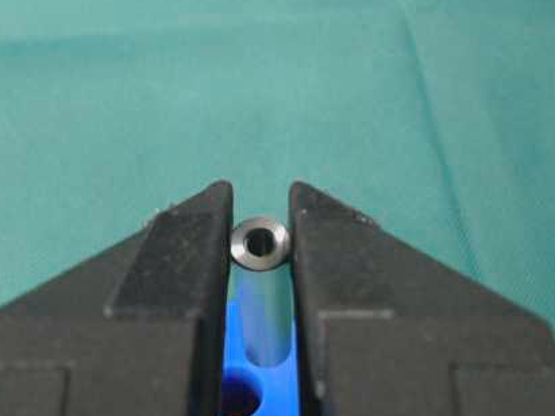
| greater camera distance (the surface at 43,39, the surface at 330,269) | The surface at 43,39. |
| measured depth of the surface at 284,49 | 33cm. |
| distance from camera to the surface at 315,154 | 30cm. |
